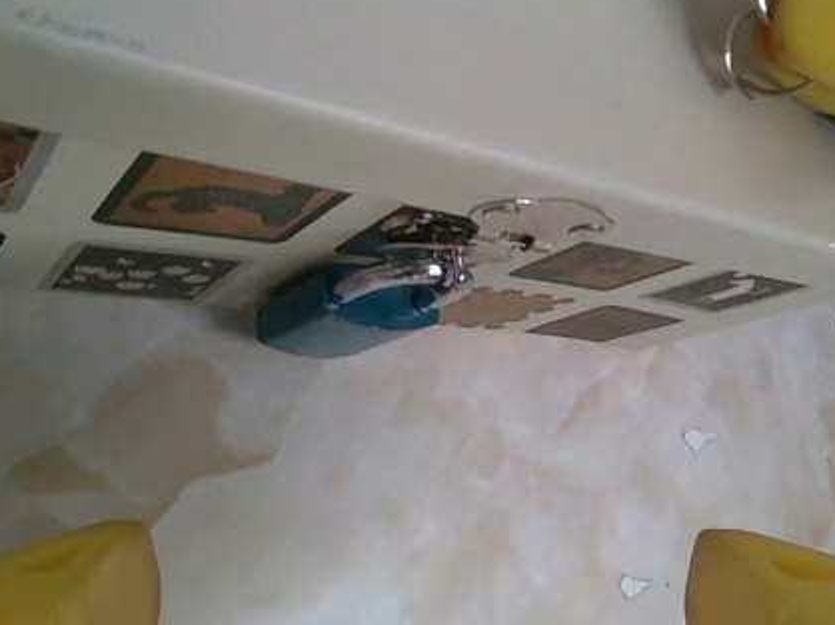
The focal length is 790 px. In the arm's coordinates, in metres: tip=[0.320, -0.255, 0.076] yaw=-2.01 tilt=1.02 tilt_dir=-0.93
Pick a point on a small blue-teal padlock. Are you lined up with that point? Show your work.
Small blue-teal padlock: pixel (346, 308)
Where the gripper would land if lowered straight down: (213, 577)
Error right in the image ≈ 0.003 m
Error up in the image ≈ 0.041 m
Image right, in the arm's axes = (cos(yaw), sin(yaw)) = (cos(-2.01), sin(-2.01)) = (-0.425, -0.905)
Image up, in the arm's axes = (-sin(yaw), cos(yaw)) = (0.905, -0.425)
Move = error right * image right + error up * image up = 0.003 * (-0.425, -0.905) + 0.041 * (0.905, -0.425) = (0.036, -0.020) m
Target = tip + move = (0.320, -0.255) + (0.036, -0.020) = (0.356, -0.275) m
Distance to move = sqrt(0.036^2 + (-0.020)^2) = 0.041 m
Lined up (within 0.02 m)? 0.041 >= 0.02, so no
